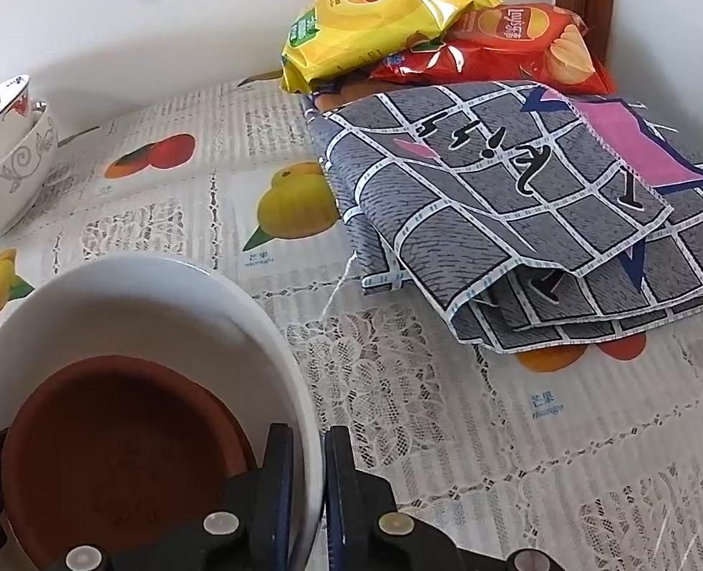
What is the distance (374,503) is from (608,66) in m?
0.587

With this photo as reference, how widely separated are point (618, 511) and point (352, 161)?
0.210 metres

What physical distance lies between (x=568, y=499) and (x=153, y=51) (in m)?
0.509

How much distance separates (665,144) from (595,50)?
0.303 m

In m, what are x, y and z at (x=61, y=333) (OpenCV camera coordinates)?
(-0.096, 0.014, 0.123)

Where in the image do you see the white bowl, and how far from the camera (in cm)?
[156, 304], 12.9 cm

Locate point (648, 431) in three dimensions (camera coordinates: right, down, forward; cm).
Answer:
(14.5, 6.5, 16.9)

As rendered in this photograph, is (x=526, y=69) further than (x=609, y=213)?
Yes

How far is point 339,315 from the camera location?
0.735ft

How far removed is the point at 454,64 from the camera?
0.324 m

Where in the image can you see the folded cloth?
(550, 211)

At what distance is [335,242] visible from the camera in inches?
10.12

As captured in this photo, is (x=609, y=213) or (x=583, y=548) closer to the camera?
(x=583, y=548)

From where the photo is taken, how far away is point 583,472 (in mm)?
163

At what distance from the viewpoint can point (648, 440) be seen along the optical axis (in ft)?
0.546

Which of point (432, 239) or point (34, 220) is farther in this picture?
point (34, 220)

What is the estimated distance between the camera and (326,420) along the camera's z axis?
0.628ft

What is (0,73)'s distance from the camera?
1.086 ft

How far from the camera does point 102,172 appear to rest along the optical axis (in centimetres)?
33.9
